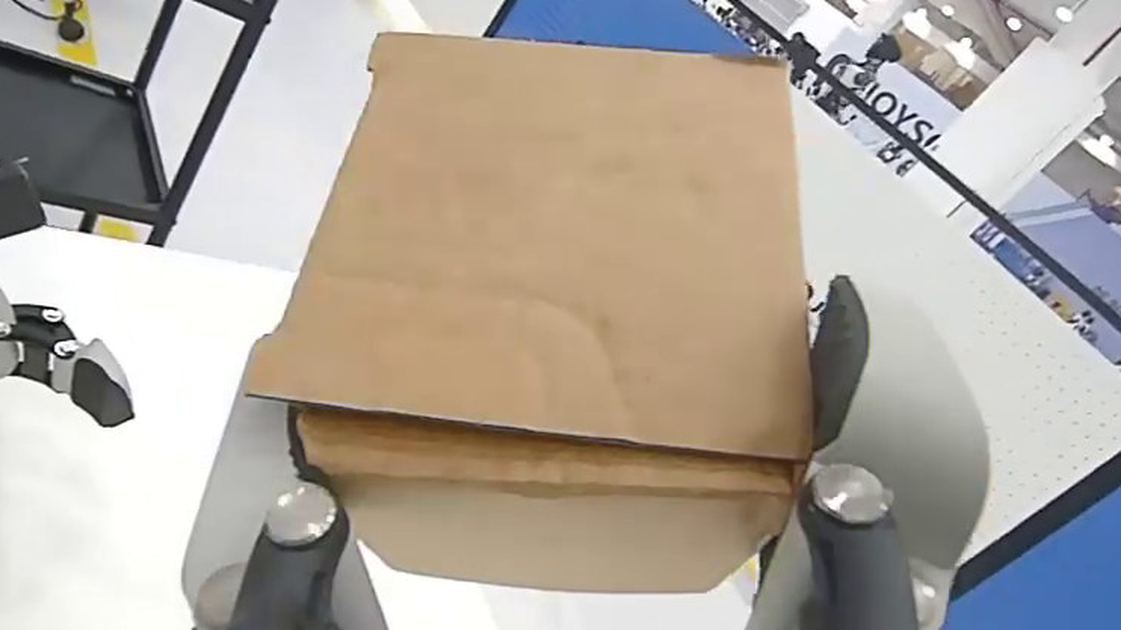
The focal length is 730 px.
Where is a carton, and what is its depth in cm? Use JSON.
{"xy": [550, 247], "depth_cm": 10.9}
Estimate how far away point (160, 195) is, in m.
1.04
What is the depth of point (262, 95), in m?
2.24
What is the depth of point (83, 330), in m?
0.59
